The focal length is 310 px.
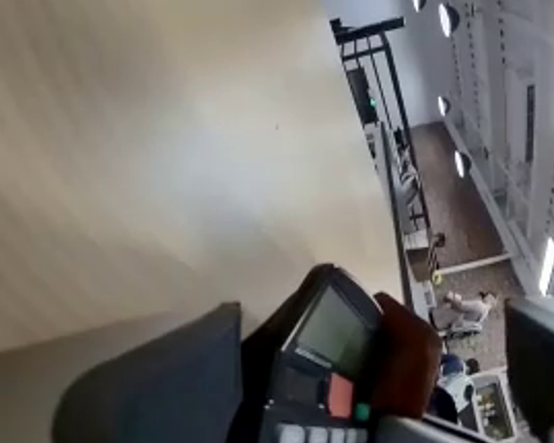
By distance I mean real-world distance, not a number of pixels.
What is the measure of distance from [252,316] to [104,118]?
10.9cm

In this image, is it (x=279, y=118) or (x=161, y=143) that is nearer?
(x=161, y=143)

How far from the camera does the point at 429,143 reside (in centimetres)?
448.6

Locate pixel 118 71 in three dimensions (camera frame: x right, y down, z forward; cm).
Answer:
(-5.9, -4.9, 10.1)

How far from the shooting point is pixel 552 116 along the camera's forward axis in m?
2.646

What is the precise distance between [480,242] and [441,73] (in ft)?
9.529

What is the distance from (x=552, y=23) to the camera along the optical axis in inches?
77.09

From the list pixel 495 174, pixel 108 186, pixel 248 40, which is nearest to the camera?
pixel 108 186

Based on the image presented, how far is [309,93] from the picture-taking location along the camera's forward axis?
1.060 feet

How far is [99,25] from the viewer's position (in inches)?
3.63

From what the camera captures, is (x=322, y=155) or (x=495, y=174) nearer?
(x=322, y=155)

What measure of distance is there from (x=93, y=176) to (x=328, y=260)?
0.219 m

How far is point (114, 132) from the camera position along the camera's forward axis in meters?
0.100

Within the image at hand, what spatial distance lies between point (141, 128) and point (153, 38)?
41 millimetres

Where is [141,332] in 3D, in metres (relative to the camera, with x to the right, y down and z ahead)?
(-0.044, 0.036, 0.101)

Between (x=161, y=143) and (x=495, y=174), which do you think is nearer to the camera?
(x=161, y=143)

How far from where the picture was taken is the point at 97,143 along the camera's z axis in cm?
9.4

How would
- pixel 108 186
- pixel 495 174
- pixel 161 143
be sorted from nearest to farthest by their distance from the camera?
1. pixel 108 186
2. pixel 161 143
3. pixel 495 174

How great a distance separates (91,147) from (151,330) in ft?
0.200

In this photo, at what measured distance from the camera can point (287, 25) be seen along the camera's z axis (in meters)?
0.277

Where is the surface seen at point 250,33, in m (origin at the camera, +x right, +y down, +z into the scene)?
(-0.026, -0.131, 0.200)

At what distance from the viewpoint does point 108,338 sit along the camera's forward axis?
0.090 m

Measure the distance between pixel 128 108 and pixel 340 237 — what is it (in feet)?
0.870
